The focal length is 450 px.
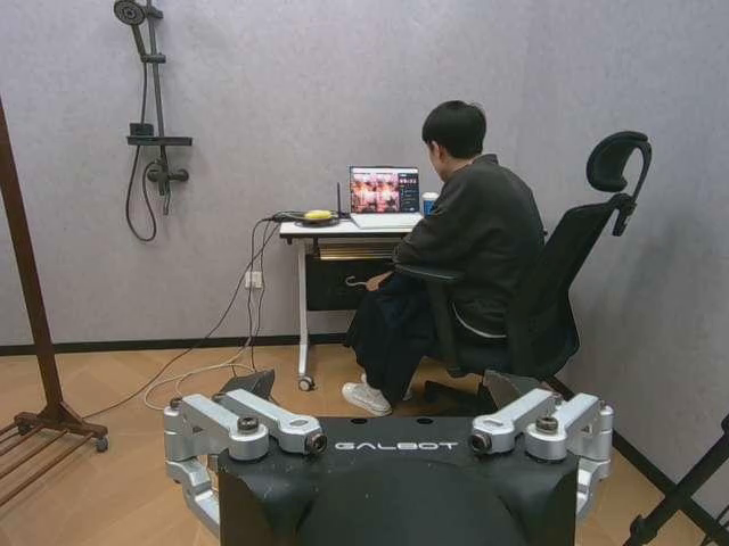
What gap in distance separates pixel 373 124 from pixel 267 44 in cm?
62.1

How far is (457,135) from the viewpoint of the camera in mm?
1403

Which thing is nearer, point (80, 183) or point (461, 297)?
point (461, 297)

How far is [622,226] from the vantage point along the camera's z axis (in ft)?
4.07

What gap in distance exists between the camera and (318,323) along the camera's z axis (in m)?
2.51

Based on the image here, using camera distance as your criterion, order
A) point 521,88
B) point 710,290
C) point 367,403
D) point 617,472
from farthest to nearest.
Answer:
point 521,88, point 367,403, point 617,472, point 710,290

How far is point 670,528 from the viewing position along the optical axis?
1353 millimetres

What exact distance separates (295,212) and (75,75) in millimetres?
1177

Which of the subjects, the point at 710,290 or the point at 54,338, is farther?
the point at 54,338

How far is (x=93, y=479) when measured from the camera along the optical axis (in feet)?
4.88

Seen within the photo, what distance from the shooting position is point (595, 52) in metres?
1.74

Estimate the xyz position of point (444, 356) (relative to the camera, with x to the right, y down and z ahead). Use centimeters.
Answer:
(26.9, 25.5, 141.9)

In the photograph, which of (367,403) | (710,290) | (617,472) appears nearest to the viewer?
(710,290)

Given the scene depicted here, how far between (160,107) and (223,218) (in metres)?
0.59

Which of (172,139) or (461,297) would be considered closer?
(461,297)

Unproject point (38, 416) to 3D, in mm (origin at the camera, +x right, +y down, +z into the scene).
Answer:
(-1201, 526, 1654)

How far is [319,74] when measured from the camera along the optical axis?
2161 mm

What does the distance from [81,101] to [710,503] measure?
2.86 metres

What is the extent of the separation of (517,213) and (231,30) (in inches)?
63.13

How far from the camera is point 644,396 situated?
1547mm

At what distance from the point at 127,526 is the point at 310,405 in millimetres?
805

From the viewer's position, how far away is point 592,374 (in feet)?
5.92

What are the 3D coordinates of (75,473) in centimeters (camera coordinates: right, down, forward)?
(-96.9, 67.5, 151.2)
